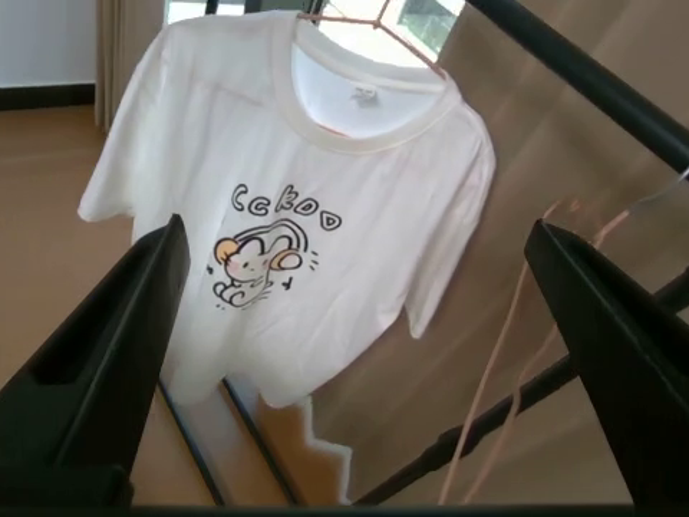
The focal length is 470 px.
front-most of the point at (256, 127), the point at (606, 358) ... The point at (606, 358)
front-most of the point at (383, 247), the point at (349, 443) ... The point at (383, 247)
front-most of the point at (273, 428), the point at (488, 310) ... The point at (488, 310)
